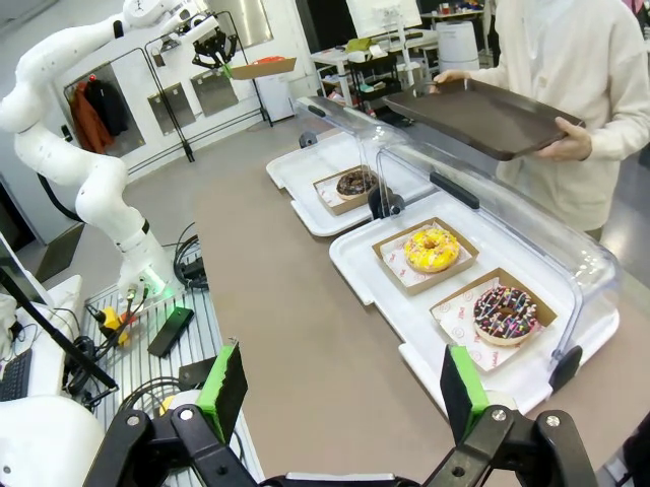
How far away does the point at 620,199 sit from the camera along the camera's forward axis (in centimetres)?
179.2

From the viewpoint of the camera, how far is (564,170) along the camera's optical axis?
606mm

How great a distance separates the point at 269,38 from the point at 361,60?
1.466m

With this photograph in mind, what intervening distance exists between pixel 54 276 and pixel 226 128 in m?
2.601

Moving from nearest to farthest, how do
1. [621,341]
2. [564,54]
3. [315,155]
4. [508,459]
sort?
1. [508,459]
2. [621,341]
3. [564,54]
4. [315,155]

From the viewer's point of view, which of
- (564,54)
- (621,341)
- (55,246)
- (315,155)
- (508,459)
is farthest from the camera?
(55,246)

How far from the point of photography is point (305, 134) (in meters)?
1.061

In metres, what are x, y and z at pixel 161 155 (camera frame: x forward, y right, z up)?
(4.032, -1.961, 1.154)

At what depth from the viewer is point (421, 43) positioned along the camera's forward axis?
3.006 meters

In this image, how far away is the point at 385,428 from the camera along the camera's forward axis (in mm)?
431

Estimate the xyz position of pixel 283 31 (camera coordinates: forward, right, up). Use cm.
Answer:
(366.6, -47.3, 250.3)

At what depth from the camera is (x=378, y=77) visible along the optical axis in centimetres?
312.7

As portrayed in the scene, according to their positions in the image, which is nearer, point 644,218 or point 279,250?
point 279,250

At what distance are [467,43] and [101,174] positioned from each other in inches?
123.58

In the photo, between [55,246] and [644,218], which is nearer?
[644,218]

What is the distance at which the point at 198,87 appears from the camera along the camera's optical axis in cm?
379.4

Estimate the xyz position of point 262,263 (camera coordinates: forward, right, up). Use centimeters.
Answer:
(75.4, -13.0, -2.4)

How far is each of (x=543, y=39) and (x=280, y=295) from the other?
686mm

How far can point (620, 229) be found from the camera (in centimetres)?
162.9

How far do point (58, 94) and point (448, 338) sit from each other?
4.429 meters

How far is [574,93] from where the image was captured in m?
0.511

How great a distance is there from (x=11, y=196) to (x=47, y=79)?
3891 mm

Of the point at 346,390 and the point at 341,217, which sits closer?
the point at 346,390
